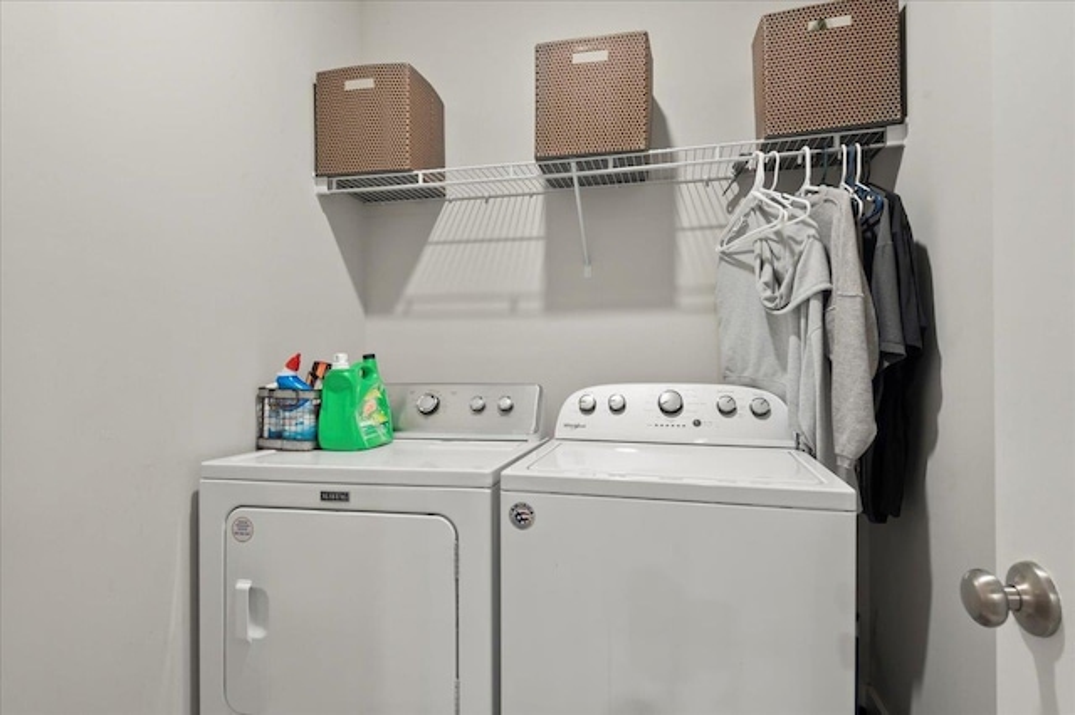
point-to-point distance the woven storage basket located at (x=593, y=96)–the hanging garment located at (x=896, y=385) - 3 feet.
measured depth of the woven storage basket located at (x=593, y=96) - 5 feet.
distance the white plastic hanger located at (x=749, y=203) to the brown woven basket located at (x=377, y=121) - 3 feet.
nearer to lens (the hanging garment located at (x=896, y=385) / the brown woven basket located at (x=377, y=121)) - The hanging garment.
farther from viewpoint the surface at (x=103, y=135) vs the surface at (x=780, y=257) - The surface at (x=780, y=257).
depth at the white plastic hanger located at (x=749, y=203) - 5 feet.
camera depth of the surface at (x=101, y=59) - 4 feet.
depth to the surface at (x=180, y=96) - 4 feet.
